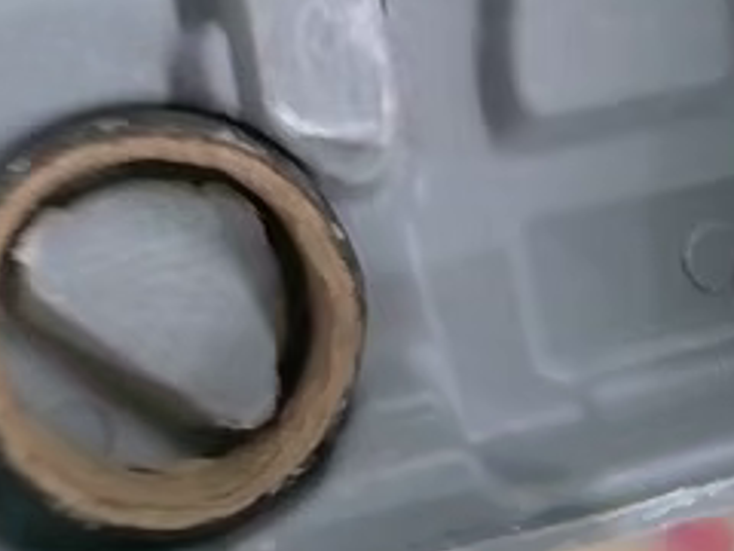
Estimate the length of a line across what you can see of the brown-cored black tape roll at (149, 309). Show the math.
Actual size ≈ 4.3 cm
Edges: (149, 108), (149, 546)
Size in pixels = 546 − 108 = 438 px
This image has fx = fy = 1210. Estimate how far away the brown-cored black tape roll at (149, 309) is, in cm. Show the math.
Distance from the camera = focal length × actual size ÷ size in pixels = 1210 × 4.3 ÷ 438 = 11.9 cm
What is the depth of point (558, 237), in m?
0.132
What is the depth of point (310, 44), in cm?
12.4
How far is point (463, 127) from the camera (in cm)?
13.0
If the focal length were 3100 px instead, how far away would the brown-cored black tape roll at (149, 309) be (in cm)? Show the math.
Distance from the camera = focal length × actual size ÷ size in pixels = 3100 × 4.3 ÷ 438 = 30.4 cm
